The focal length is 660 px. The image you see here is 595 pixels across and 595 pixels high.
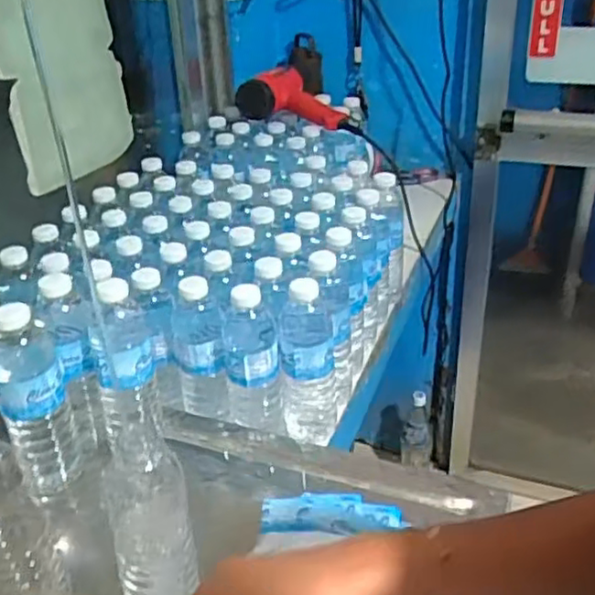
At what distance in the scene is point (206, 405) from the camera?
78.0 centimetres

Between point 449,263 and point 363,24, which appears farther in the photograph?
point 449,263

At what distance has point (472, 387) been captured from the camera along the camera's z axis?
1.75 meters

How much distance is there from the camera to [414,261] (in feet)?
3.89

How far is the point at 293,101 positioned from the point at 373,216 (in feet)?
1.19

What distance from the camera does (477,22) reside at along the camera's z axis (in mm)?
1270

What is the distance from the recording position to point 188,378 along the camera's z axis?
2.512 ft

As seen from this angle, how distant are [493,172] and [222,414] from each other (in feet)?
2.76

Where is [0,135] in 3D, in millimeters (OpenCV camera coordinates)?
(-496, -271, 1095)

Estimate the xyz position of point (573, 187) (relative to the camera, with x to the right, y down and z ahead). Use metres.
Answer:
(0.978, -0.391, 2.347)

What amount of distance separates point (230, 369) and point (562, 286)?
2014 mm

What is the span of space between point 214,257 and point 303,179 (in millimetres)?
253

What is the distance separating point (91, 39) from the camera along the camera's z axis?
922 millimetres

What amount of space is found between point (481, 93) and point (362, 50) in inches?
11.09

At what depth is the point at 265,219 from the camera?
33.62 inches

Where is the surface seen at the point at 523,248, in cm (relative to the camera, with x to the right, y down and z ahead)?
(84.7, -18.5, 249.5)

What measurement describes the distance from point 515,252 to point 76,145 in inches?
74.09

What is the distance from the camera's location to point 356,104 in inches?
48.79

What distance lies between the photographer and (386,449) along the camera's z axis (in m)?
1.92

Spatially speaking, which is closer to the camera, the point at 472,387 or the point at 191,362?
the point at 191,362

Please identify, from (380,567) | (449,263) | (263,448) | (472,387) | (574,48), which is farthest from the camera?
(472,387)

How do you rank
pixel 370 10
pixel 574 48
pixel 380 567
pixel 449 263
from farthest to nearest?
pixel 449 263 > pixel 370 10 > pixel 574 48 > pixel 380 567

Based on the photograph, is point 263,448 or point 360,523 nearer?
point 360,523
